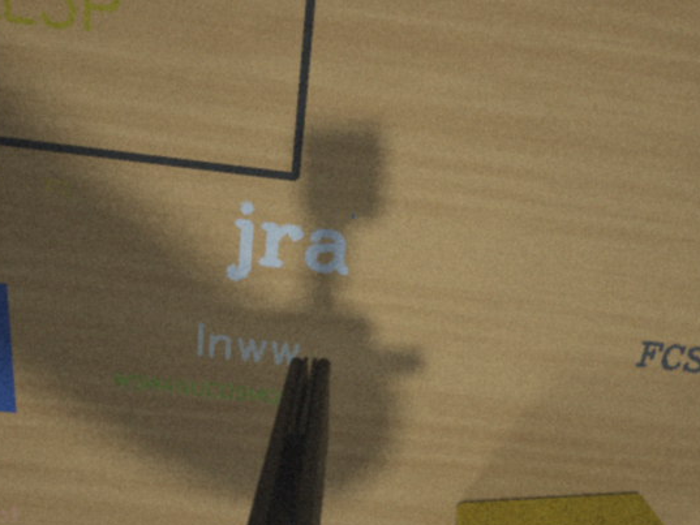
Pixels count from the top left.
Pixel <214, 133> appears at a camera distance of 21 centimetres.
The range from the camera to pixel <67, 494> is 25 centimetres.
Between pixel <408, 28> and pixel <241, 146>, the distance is 8 centimetres.
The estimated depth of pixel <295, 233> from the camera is 22 centimetres.
